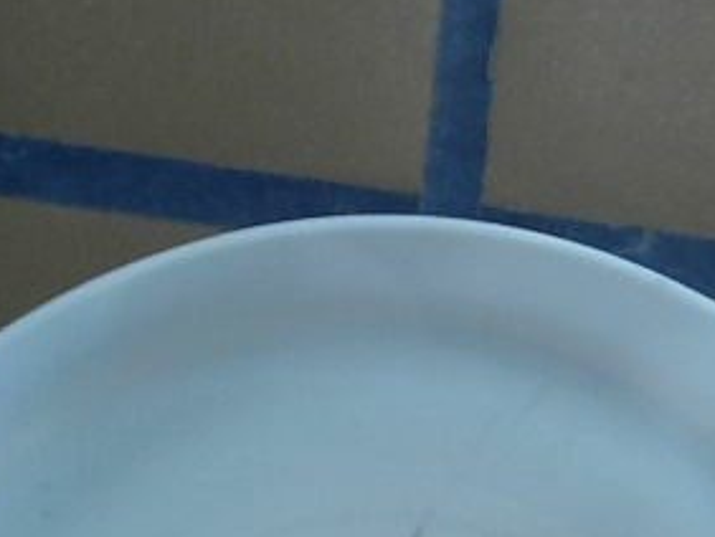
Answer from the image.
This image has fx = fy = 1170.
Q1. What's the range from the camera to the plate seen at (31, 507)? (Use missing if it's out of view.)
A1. 16.3 cm.

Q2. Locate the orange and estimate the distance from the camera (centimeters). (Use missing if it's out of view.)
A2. missing

